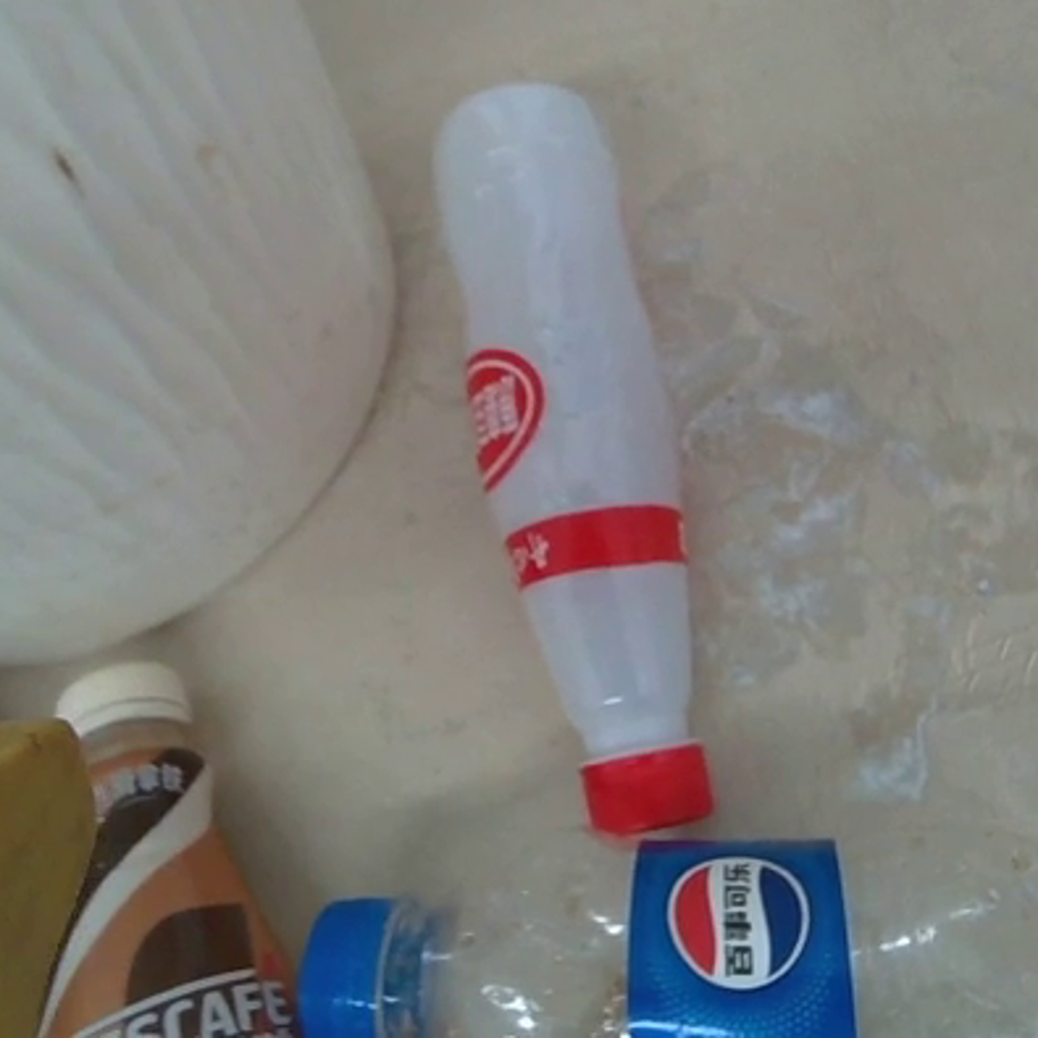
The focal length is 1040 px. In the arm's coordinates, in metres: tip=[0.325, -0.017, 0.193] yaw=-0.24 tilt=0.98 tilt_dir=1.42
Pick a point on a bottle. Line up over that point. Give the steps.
Bottle: at (579, 458)
Going straight down, the gripper lands at: (693, 883)
Offset right in the image ~ -0.026 m
Offset up in the image ~ 0.097 m
Image right, in the arm's axes = (cos(yaw), sin(yaw)) = (cos(-0.24), sin(-0.24)) = (0.971, -0.238)
Image up, in the arm's axes = (-sin(yaw), cos(yaw)) = (0.238, 0.971)
Move = offset right * image right + offset up * image up = -0.026 * (0.971, -0.238) + 0.097 * (0.238, 0.971) = (-0.002, 0.100) m
Goal = tip + move = (0.325, -0.017) + (-0.002, 0.100) = (0.323, 0.083) m
Length of the move = sqrt((-0.002)**2 + 0.100**2) = 0.100 m
Lined up to begin with (within 0.02 m)? 0.100 >= 0.02, so no
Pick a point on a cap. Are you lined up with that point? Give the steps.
Cap: at (653, 789)
Going straight down, the gripper lands at: (693, 883)
Offset right in the image ~ -0.011 m
Offset up in the image ~ 0.022 m
Image right, in the arm's axes = (cos(yaw), sin(yaw)) = (cos(-0.24), sin(-0.24)) = (0.971, -0.238)
Image up, in the arm's axes = (-sin(yaw), cos(yaw)) = (0.238, 0.971)
Move = offset right * image right + offset up * image up = -0.011 * (0.971, -0.238) + 0.022 * (0.238, 0.971) = (-0.005, 0.024) m
Goal = tip + move = (0.325, -0.017) + (-0.005, 0.024) = (0.320, 0.007) m
Length of the move = sqrt((-0.005)**2 + 0.024**2) = 0.025 m
Lined up (within 0.02 m)? 0.025 >= 0.02, so no
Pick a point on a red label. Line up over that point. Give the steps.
Red label: at (503, 382)
Going straight down, the gripper lands at: (693, 883)
Offset right in the image ~ -0.045 m
Offset up in the image ~ 0.119 m
Image right, in the arm's axes = (cos(yaw), sin(yaw)) = (cos(-0.24), sin(-0.24)) = (0.971, -0.238)
Image up, in the arm's axes = (-sin(yaw), cos(yaw)) = (0.238, 0.971)
Move = offset right * image right + offset up * image up = -0.045 * (0.971, -0.238) + 0.119 * (0.238, 0.971) = (-0.015, 0.126) m
Goal = tip + move = (0.325, -0.017) + (-0.015, 0.126) = (0.310, 0.109) m
Length of the move = sqrt((-0.015)**2 + 0.126**2) = 0.127 m
Lined up to begin with (within 0.02 m)? 0.127 >= 0.02, so no
